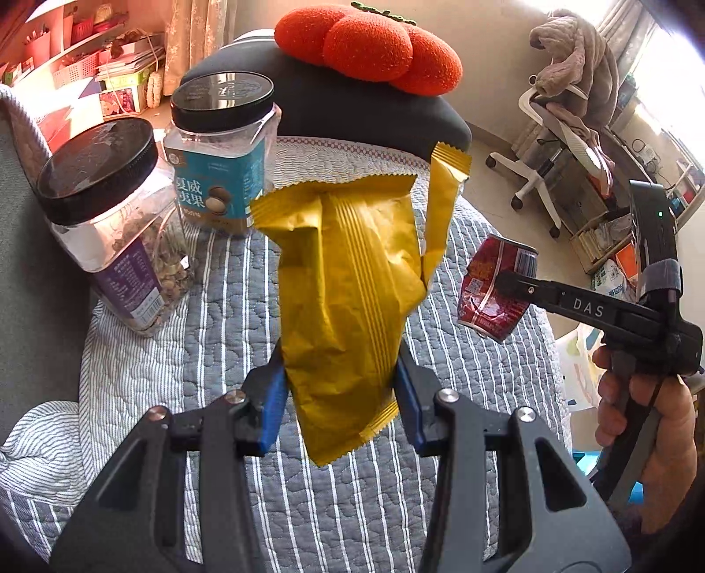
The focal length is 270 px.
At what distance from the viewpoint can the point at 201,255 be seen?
9.82 inches

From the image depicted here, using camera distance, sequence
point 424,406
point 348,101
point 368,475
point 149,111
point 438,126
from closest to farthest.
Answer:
1. point 424,406
2. point 368,475
3. point 348,101
4. point 438,126
5. point 149,111

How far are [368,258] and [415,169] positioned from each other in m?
0.393

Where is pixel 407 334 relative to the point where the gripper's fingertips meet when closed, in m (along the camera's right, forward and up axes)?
(0.069, 0.139, -0.022)

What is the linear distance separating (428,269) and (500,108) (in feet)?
5.657

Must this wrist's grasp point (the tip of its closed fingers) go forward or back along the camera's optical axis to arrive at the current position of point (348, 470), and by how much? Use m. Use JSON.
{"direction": "forward", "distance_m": 0.057}

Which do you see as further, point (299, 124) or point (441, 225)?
point (299, 124)

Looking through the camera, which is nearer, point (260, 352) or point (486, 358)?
point (260, 352)

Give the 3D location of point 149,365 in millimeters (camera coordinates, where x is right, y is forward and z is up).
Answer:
(-164, 182, -74)

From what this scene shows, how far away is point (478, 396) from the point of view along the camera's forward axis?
0.820 ft

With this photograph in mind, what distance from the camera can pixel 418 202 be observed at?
0.366 metres

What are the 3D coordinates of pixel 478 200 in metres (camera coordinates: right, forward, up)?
(0.547, 0.954, 0.314)

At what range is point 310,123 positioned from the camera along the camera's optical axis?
369 mm

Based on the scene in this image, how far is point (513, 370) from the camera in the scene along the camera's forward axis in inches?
11.02

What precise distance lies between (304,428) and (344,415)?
1.9 centimetres

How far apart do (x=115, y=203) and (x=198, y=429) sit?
0.396ft

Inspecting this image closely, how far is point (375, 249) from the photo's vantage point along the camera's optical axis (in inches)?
3.52

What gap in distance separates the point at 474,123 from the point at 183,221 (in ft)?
5.379

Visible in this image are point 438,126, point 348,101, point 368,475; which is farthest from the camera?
point 438,126

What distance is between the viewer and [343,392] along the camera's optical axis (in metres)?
0.095

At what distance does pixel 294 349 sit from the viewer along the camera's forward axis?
0.093m

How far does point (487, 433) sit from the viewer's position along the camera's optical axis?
62mm

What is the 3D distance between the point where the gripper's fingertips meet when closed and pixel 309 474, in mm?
134

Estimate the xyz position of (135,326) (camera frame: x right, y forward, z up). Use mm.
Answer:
(-166, 170, -38)

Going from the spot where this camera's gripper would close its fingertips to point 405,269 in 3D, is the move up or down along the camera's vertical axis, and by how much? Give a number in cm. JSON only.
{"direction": "up", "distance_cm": 3.8}

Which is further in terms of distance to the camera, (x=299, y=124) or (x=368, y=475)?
(x=299, y=124)

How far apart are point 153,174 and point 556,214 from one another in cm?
149.3
